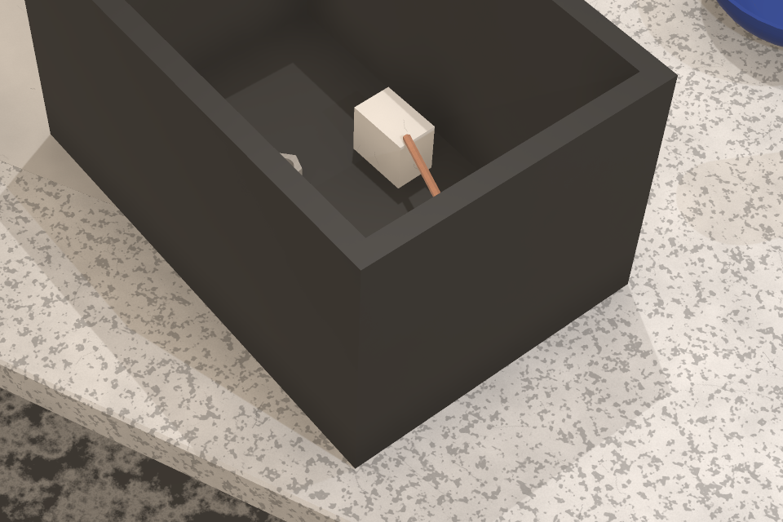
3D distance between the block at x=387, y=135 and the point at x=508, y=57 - 0.095 m
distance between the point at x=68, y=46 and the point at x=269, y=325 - 0.191 m
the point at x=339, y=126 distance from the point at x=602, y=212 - 0.215 m
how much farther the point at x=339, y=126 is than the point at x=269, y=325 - 0.151 m
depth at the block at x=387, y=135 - 0.956 m
